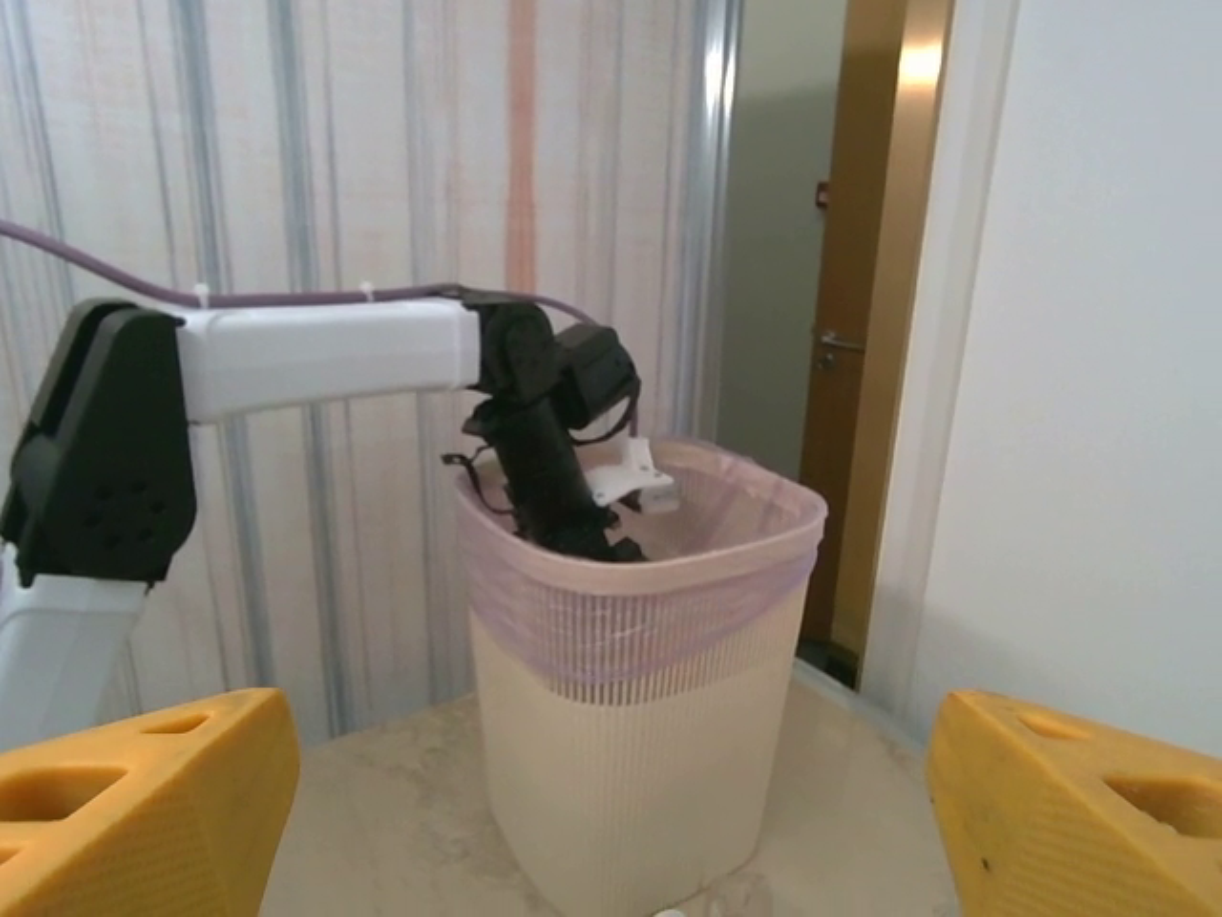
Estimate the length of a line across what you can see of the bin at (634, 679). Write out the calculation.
True size ≈ 24.1 cm
Edge pixels: (479, 697), (790, 662)
Size in the image = √((790 − 479)² + (697 − 662)²) = 313 px
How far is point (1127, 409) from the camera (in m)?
0.639
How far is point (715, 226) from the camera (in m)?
0.911
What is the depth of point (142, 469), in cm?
34.5
